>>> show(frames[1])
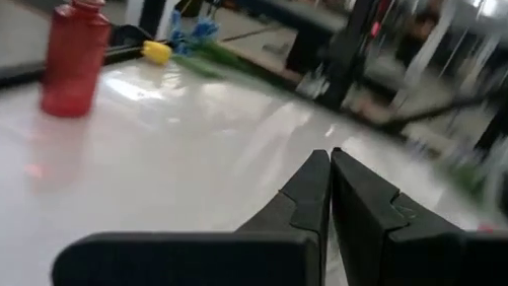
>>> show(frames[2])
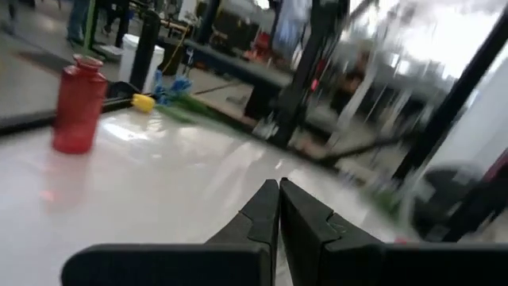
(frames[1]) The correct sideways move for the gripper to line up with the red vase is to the left.
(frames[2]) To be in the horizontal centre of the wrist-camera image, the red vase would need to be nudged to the right.
